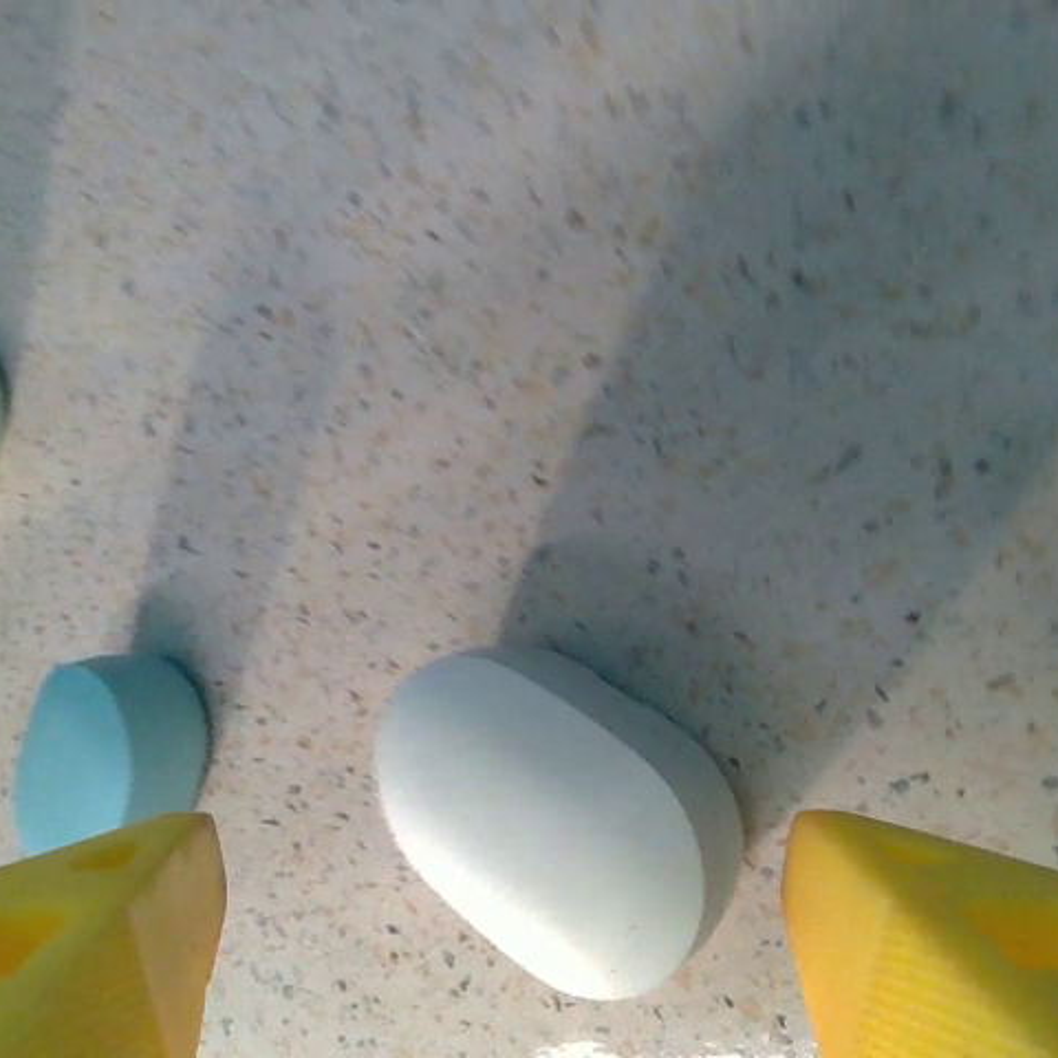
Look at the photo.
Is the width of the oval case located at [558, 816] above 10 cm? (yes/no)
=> no
